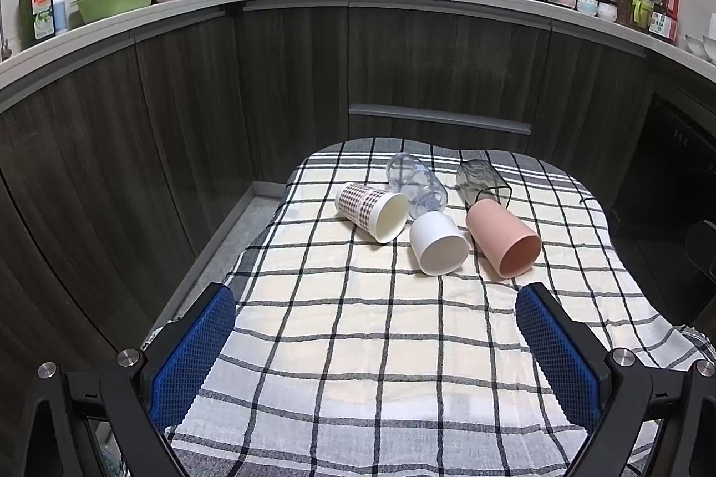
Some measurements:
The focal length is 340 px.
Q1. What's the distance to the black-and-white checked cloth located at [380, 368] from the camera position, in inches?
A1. 12.5 inches.

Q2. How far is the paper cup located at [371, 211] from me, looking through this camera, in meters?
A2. 0.453 meters.

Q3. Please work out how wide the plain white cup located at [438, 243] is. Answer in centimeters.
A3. 6.6 centimeters.

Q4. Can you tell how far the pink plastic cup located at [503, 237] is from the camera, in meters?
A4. 0.409 meters.

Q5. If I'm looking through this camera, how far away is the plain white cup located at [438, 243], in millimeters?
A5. 402 millimeters.

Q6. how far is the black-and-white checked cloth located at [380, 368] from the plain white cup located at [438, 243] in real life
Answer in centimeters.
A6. 16.3 centimeters.

